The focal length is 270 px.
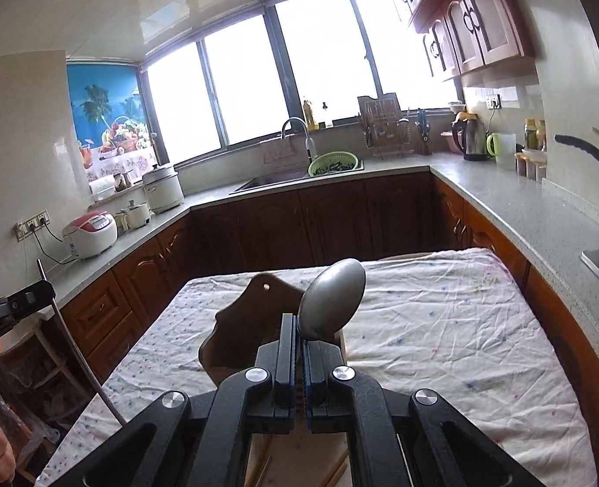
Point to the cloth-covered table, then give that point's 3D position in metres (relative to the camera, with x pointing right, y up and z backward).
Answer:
(442, 323), at (0.233, -0.128, -0.381)

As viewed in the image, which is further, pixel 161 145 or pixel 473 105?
pixel 161 145

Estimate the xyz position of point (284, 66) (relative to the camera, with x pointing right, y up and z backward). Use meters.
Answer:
(-0.113, 1.406, -1.810)

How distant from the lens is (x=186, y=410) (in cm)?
6.1

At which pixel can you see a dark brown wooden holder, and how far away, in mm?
(254, 314), 293 mm

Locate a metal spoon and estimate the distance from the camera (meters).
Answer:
[332,298], 0.099 meters

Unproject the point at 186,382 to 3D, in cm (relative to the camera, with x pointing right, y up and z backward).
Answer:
(-18.9, -23.1, -37.9)

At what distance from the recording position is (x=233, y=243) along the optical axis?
166.7 centimetres

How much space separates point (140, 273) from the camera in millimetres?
1187

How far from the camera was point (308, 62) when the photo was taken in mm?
1774

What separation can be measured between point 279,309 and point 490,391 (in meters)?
0.295

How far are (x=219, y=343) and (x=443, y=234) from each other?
1174mm

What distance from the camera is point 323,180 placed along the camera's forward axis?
1.384m

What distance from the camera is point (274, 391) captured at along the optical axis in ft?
0.245

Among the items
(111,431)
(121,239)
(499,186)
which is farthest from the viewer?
(121,239)

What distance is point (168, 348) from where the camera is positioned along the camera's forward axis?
47.1cm

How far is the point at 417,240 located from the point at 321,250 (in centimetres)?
55.4

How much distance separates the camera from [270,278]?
281 mm

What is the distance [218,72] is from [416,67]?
162.9cm

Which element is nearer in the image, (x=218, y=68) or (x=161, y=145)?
(x=218, y=68)
